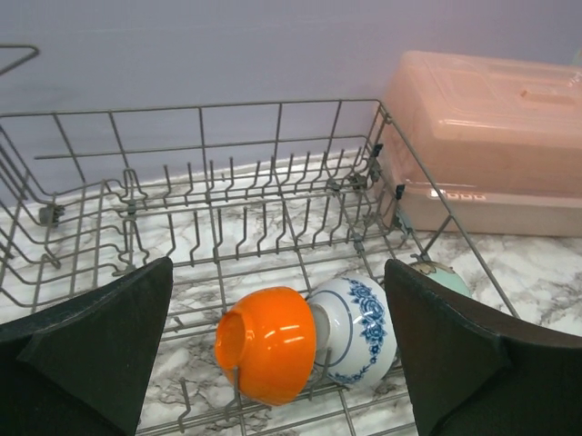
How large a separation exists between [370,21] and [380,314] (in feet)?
1.313

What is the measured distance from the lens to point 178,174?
0.599 m

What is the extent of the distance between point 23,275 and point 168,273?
0.439 metres

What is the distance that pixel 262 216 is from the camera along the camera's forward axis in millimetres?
572

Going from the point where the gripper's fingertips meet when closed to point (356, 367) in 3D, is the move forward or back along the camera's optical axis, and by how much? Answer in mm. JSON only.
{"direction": "forward", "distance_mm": 186}

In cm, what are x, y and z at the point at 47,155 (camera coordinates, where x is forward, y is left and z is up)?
(47.1, 32.9, 8.9)

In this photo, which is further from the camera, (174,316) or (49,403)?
(174,316)

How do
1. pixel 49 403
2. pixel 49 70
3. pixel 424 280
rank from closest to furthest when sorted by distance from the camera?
pixel 49 403 < pixel 424 280 < pixel 49 70

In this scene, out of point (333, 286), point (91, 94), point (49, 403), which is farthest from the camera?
point (91, 94)

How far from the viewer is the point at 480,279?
54.2cm

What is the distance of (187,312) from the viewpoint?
1.498 ft

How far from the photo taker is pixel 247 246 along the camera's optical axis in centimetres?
53.3

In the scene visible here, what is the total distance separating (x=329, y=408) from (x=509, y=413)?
0.379m

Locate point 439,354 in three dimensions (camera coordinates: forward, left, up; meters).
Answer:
(0.093, -0.038, -0.035)

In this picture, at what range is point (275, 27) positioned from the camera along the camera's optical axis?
462 mm

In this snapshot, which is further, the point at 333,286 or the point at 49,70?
the point at 49,70

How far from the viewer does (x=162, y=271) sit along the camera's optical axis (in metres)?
0.138

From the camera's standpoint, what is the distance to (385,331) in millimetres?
336

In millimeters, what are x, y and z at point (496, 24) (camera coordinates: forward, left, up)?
(562, -324, 315)

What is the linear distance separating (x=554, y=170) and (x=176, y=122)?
0.528 m

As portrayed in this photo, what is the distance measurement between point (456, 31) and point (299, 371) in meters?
0.547

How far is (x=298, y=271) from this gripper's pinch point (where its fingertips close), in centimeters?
37.1

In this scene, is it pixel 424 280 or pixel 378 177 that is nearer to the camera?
pixel 424 280

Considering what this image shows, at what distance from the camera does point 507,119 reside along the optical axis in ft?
1.450

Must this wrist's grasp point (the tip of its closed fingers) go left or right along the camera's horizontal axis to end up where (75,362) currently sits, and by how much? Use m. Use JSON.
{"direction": "left", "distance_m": 0.045}

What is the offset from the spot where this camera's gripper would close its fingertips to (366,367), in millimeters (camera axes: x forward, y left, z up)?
(185, -75, -118)

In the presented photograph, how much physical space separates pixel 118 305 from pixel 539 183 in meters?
0.554
